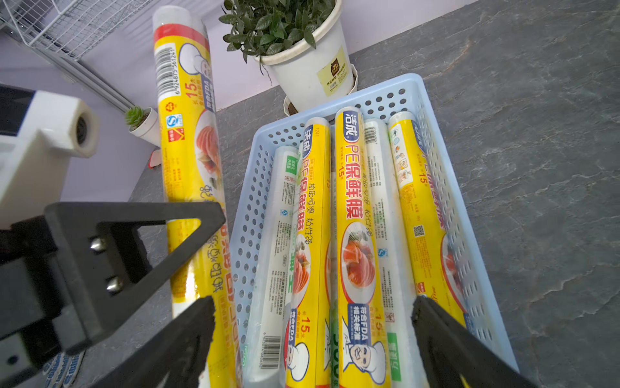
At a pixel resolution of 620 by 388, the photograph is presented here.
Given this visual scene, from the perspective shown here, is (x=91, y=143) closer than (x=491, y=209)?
Yes

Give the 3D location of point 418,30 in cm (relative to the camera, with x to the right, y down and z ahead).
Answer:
(21.7, -29.8, 43.8)

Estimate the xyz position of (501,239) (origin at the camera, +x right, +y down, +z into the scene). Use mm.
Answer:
(199, 49, 227)

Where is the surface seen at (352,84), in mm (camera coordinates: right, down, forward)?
(82, -193, 429)

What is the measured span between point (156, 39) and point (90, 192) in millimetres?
623

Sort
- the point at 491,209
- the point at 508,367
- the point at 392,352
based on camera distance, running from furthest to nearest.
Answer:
the point at 491,209 > the point at 392,352 > the point at 508,367

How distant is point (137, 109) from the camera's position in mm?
633

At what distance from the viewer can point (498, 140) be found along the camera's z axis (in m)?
0.275

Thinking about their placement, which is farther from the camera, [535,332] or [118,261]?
[535,332]

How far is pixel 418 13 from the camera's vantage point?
1.413ft

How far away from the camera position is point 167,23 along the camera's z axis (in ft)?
0.515

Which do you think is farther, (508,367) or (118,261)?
(118,261)

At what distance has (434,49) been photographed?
1.292 ft

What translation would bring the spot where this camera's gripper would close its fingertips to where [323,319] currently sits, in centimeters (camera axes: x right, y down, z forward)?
(1.1, 6.0, 10.3)

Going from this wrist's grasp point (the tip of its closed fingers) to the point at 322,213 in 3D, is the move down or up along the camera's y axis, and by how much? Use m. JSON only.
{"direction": "up", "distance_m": 0.025}

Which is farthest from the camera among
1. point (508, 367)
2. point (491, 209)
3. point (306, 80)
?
point (306, 80)

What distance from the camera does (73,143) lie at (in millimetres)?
128

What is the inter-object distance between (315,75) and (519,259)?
34.4cm

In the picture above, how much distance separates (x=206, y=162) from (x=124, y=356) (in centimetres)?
42.4

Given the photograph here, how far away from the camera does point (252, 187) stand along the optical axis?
328 mm

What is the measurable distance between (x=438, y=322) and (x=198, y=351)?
0.091 m

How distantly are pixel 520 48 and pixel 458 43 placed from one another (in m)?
0.087

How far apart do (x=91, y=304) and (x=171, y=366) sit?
0.054m

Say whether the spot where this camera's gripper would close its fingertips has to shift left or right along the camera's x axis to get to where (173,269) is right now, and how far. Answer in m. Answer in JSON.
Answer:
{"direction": "left", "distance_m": 0.075}

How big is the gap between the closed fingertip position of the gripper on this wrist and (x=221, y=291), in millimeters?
76

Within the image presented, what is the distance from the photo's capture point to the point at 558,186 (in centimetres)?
22.7

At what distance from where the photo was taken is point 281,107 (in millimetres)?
518
